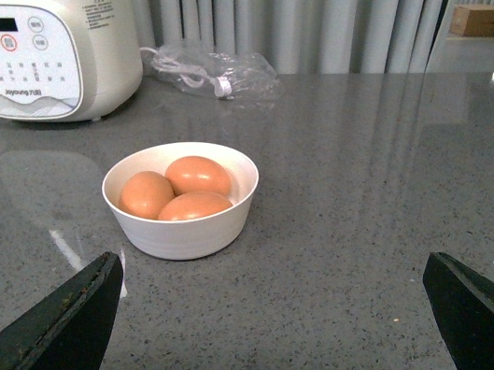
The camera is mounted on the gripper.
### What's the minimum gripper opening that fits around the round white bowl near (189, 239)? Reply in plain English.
roughly 10.3 centimetres

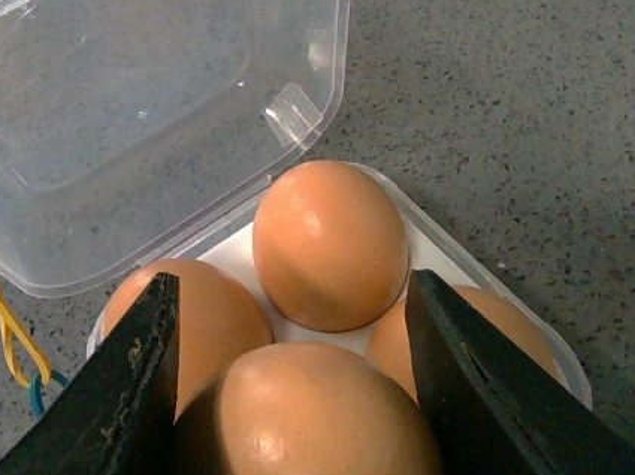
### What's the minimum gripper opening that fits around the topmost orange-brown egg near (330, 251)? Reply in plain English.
roughly 4.0 centimetres

